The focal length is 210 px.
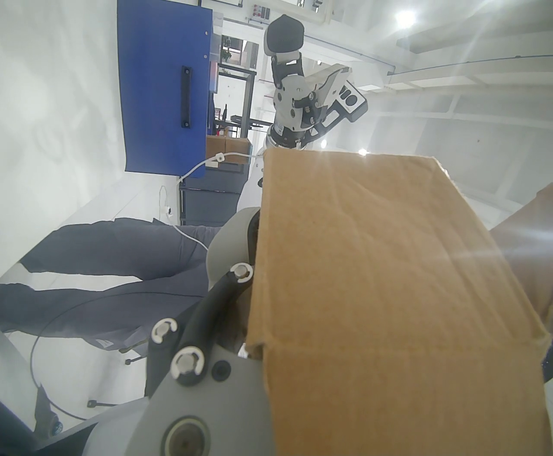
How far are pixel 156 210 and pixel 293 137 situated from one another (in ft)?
10.642

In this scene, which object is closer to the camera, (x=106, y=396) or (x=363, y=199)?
(x=363, y=199)

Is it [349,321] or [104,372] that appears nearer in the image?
[349,321]

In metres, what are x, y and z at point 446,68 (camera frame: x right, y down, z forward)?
(3.702, -3.342, 3.937)

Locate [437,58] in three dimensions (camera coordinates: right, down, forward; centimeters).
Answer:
(381.0, -381.1, 424.8)

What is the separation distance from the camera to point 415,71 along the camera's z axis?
4.462 metres

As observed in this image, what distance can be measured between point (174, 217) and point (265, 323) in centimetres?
465.7

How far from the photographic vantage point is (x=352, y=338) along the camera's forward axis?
56 millimetres

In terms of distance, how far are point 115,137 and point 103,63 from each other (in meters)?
0.135

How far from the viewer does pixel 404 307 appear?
0.060 meters

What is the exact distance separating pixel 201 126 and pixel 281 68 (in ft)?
1.127

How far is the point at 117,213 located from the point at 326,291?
2.302 meters

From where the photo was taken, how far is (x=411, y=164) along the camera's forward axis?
0.097 m

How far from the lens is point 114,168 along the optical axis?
43.1 centimetres

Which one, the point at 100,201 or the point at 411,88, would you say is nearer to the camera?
the point at 100,201

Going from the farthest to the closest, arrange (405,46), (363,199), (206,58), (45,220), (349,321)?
1. (405,46)
2. (206,58)
3. (45,220)
4. (363,199)
5. (349,321)

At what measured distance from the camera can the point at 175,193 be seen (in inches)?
172.34

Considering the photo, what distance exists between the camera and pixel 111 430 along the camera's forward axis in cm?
30.3

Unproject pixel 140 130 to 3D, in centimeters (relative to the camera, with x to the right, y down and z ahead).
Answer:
(-31.5, -23.9, 49.4)

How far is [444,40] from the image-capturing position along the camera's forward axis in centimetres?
398.2

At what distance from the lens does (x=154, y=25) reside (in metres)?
0.420

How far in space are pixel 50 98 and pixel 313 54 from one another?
6.463 m

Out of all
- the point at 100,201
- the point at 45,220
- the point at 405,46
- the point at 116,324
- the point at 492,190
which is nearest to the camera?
the point at 45,220
